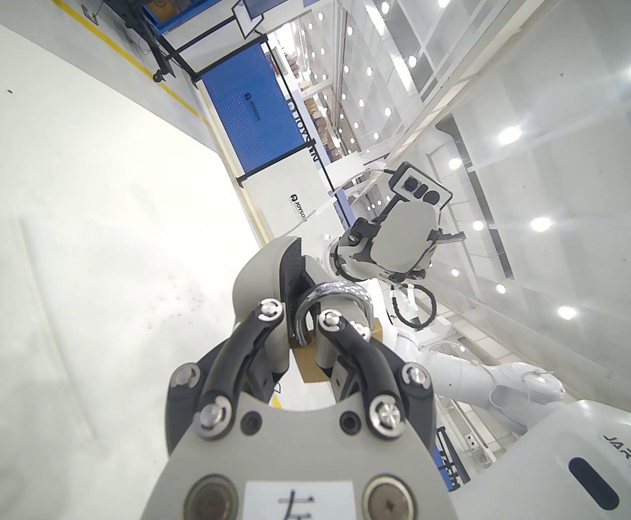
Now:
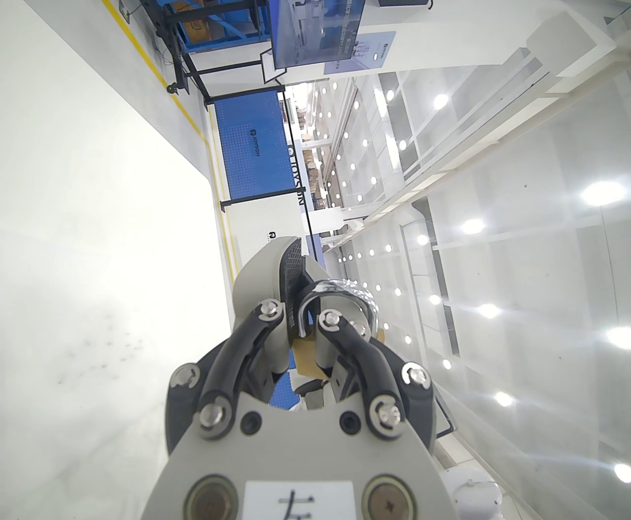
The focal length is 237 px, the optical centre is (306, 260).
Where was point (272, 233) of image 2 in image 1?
[293, 196]
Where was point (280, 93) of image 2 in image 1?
[263, 45]
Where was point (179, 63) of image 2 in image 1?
[156, 48]
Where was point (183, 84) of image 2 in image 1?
[166, 69]
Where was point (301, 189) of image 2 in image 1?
[312, 142]
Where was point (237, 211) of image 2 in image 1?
[254, 184]
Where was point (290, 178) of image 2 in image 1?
[297, 134]
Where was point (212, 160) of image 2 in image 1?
[217, 138]
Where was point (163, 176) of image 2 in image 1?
[173, 156]
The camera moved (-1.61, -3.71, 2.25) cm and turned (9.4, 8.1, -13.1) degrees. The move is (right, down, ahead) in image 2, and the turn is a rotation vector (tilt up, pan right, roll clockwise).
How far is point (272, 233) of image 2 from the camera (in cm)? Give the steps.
In image 1: (293, 196)
Lens distortion: small
With the camera's turn undone = (293, 196) rotated by (-9.4, -8.1, 13.1) degrees = (270, 230)
Parallax in y = 230 - 233 = -3 px, too small to triangulate
Depth ≈ 327.2 cm
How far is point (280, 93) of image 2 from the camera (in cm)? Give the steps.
In image 1: (263, 45)
Lens distortion: too large to triangulate
Depth ≈ 327.3 cm
